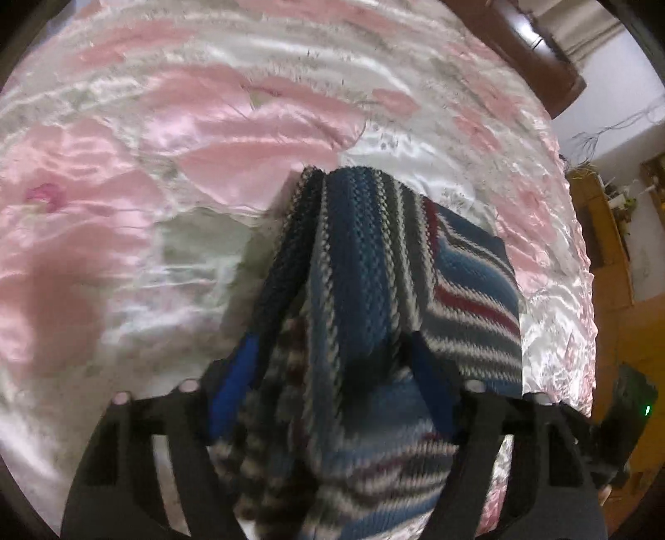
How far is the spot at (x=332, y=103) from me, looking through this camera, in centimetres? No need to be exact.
21cm.
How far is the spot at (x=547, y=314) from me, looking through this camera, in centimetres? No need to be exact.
35cm.
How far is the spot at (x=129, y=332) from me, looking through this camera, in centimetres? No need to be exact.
11cm.
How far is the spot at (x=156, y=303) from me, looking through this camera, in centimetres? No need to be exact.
12cm.
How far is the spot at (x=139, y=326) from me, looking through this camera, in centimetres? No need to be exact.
11cm.
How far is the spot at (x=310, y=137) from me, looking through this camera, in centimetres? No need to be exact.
19cm.
